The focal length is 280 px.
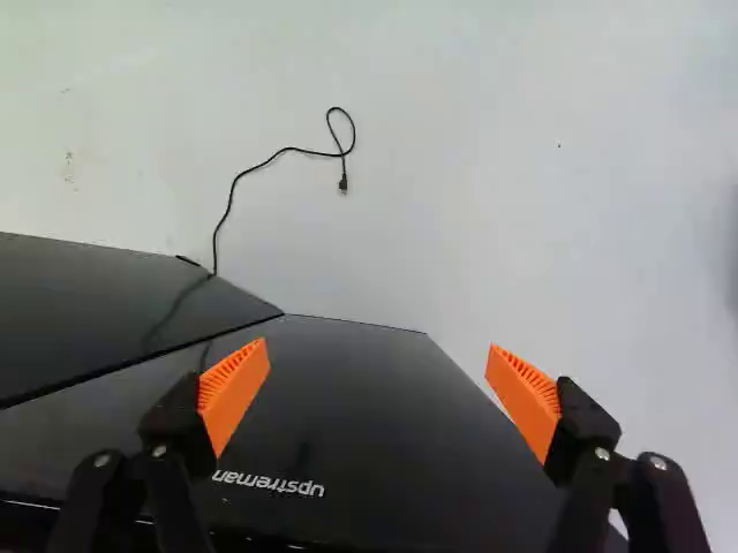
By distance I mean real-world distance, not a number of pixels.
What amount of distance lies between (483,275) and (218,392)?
3.033ft

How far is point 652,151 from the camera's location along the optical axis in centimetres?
93.1

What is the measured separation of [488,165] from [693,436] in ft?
3.964

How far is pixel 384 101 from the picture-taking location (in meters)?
0.925

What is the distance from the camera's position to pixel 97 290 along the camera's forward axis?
0.451 metres

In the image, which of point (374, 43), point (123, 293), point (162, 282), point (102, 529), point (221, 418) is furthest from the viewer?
point (374, 43)

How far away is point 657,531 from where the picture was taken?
80 millimetres

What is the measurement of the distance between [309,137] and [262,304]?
57.9cm

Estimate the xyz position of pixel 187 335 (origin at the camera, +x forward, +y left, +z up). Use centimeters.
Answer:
(45.4, 31.9, -7.7)

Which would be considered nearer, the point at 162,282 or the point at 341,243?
the point at 162,282

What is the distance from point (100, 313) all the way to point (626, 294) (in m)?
1.376

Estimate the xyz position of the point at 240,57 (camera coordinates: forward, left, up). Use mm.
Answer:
(918, 476, 788)

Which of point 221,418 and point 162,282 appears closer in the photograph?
point 221,418

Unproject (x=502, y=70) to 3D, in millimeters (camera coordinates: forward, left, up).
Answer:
(920, -410, 738)

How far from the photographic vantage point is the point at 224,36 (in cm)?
91.6

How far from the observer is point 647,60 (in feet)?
3.002

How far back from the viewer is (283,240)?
93.7 cm

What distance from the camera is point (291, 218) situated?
0.936 metres

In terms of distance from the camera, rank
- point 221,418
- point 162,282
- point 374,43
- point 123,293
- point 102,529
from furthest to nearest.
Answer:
point 374,43
point 162,282
point 123,293
point 221,418
point 102,529

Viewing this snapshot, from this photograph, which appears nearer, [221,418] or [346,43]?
[221,418]

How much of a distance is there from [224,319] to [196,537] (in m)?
0.596

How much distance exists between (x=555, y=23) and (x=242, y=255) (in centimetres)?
133.0

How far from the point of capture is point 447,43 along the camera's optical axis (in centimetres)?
91.7
